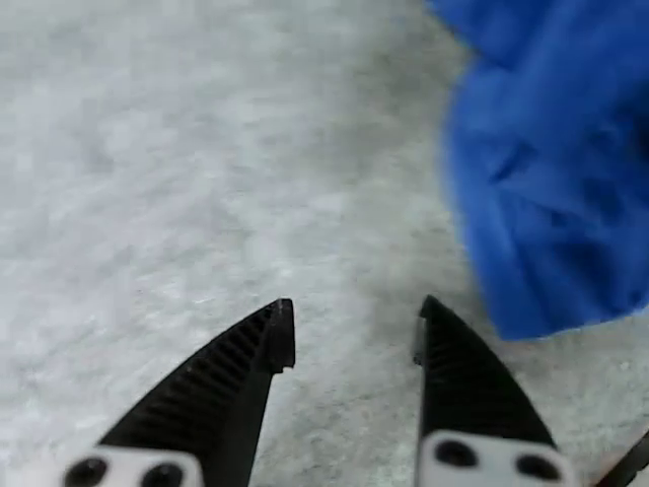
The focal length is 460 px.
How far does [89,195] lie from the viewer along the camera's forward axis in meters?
0.164

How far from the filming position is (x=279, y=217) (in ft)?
0.547

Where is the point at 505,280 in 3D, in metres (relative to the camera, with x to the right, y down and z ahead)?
(0.073, 0.016, 0.175)

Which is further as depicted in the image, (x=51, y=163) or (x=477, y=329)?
(x=477, y=329)

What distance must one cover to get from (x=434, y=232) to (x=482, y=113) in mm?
44

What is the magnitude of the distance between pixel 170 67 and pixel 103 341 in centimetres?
11.6

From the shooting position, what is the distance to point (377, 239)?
0.557ft

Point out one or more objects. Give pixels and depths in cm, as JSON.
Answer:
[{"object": "blue shirt", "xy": [558, 152], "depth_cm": 15.4}]

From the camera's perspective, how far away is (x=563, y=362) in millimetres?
194

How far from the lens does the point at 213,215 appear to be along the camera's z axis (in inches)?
6.58

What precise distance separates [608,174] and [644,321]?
69mm

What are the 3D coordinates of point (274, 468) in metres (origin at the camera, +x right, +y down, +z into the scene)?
(-0.019, 0.111, 0.224)

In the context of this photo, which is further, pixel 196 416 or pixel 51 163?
pixel 51 163

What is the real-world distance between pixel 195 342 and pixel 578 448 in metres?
0.183

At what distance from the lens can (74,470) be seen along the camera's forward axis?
71 mm

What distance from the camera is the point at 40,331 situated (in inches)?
7.54

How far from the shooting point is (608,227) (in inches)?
6.46

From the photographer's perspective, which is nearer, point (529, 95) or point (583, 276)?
point (529, 95)
